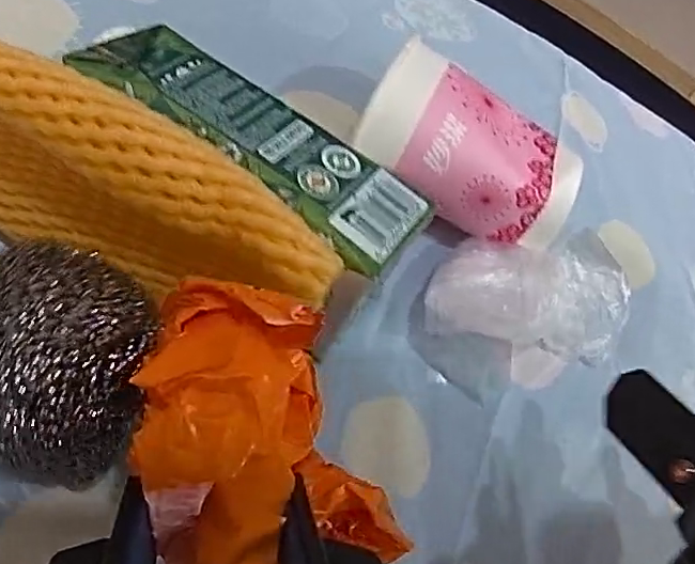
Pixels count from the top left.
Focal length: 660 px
From the camera, how far is pixel column 550, row 52, in centimetres? Answer: around 37.5 cm
From the camera, how far is pixel column 188, row 121, in centimetres? Answer: around 18.4 cm
From the camera, how far is pixel column 597, row 464, in centimetres? Answer: around 23.2 cm
From the camera, how far is pixel column 400, row 279, in centimetres? Answer: around 24.2 cm
From the camera, how far is pixel column 558, row 3, in centimetres? Answer: around 39.3 cm
From the camera, how far is pixel column 246, row 165, in centimetres? Answer: around 18.1 cm
Could you estimate how far pixel column 11, row 239 is from the camera, in centimetres? Answer: around 19.5 cm
Could you tell me how far apart pixel column 11, row 239 and pixel column 246, row 165 really are, in centimetres? Answer: around 8.4 cm
